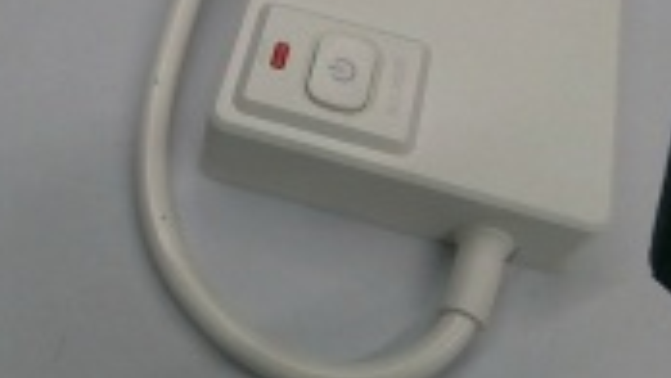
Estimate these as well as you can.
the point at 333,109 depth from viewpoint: 18 centimeters.
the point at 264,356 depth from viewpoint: 17 centimeters.
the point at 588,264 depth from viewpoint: 20 centimeters.
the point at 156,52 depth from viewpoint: 20 centimeters.
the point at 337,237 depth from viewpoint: 19 centimeters.
